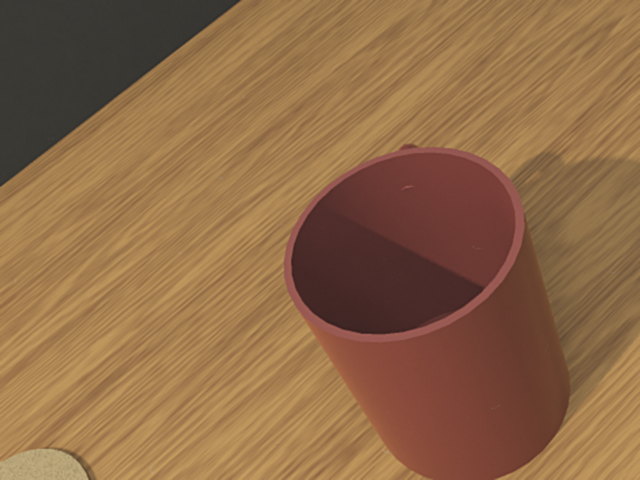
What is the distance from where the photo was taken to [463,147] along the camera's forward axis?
49.1 centimetres

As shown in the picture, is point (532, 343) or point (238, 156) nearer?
point (532, 343)

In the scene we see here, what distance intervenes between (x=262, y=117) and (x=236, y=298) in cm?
15.2

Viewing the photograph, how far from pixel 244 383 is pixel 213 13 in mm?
350

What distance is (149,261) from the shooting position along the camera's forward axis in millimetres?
524

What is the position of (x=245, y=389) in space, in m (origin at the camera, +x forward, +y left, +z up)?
(0.436, 0.038, -0.076)

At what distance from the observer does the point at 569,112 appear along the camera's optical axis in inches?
18.86

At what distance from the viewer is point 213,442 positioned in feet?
1.384

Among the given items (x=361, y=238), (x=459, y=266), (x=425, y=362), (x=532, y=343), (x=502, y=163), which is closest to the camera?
(x=425, y=362)

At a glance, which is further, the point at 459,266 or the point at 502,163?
the point at 502,163

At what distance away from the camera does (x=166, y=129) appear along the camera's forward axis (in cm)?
60.8

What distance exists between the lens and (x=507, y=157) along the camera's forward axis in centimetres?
47.4

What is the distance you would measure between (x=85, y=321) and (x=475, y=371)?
0.934ft

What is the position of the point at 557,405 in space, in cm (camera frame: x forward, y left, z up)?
(35.4, -9.8, -6.8)

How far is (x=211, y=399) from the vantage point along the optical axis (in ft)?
1.442

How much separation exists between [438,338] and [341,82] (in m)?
0.319

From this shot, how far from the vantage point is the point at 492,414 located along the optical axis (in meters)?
0.324
